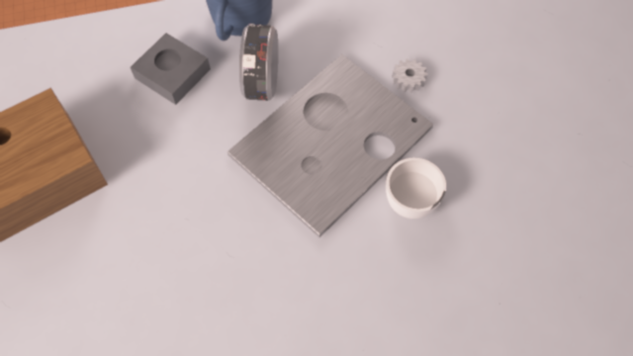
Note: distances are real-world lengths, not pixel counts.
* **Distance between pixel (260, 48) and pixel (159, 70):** 14 cm
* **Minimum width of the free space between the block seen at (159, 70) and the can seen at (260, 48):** 5 cm
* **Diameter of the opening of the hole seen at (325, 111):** 5 cm
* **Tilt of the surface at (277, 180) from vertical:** 90 deg
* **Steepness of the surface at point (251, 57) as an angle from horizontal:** 30 deg
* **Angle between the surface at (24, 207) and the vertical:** 0 deg
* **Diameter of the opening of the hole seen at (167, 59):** 3 cm
